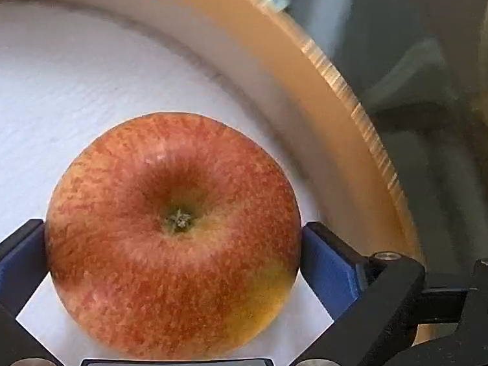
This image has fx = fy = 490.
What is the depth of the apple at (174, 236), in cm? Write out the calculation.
Real span ≈ 6.8 cm
Edge pixels: (46, 236), (300, 236)
Apparent span = 300 − 46 = 254 px
Depth = focal length × real span / apparent span = 490 × 6.8 / 254 = 13.1 cm
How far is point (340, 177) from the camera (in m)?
0.167
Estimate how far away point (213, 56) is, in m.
0.214
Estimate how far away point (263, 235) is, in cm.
12.1
